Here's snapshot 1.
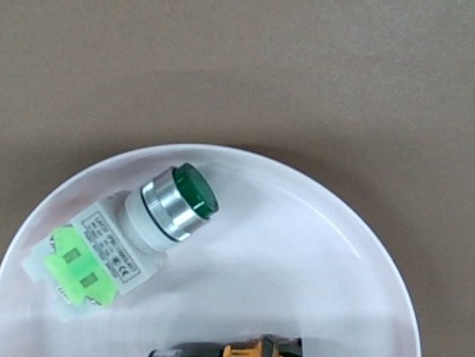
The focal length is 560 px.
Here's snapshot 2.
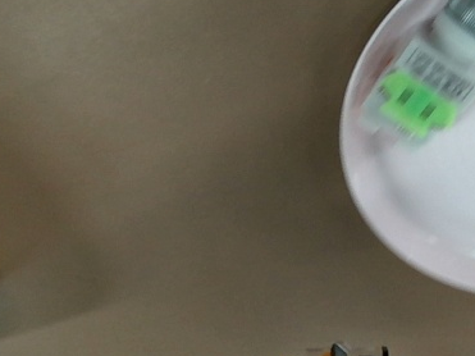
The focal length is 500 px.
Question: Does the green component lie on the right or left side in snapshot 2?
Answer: right

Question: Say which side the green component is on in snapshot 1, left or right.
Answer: left

